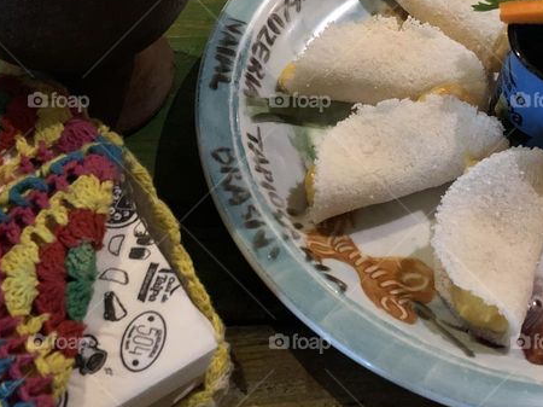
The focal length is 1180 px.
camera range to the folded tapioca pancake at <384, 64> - 50 centimetres
